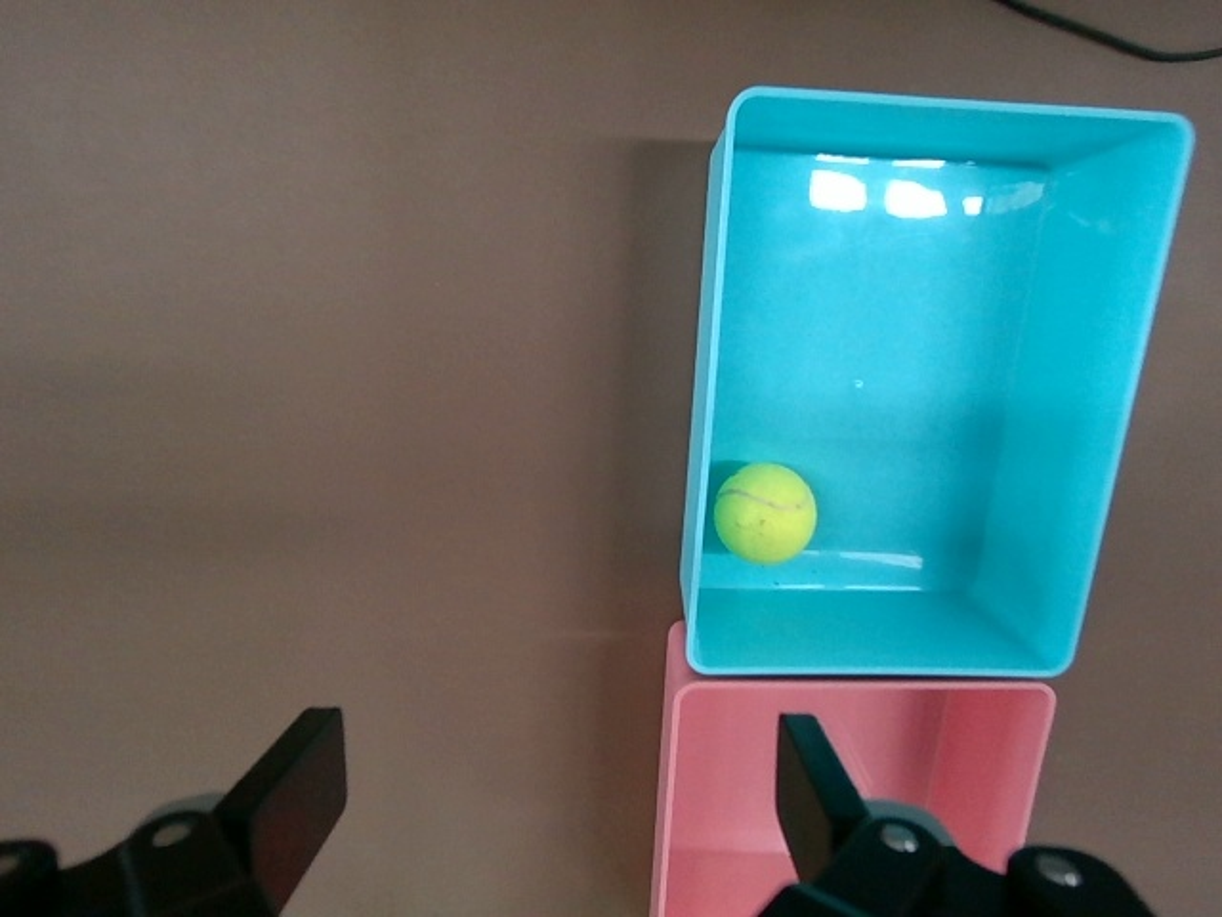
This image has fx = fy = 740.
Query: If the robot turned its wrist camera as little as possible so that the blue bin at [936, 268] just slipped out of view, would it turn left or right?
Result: Left.
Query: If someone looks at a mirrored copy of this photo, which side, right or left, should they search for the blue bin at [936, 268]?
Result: Left.
